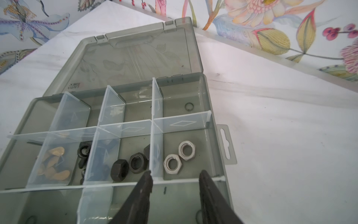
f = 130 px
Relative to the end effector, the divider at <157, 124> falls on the left.
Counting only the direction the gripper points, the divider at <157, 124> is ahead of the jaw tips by 7.2 cm.
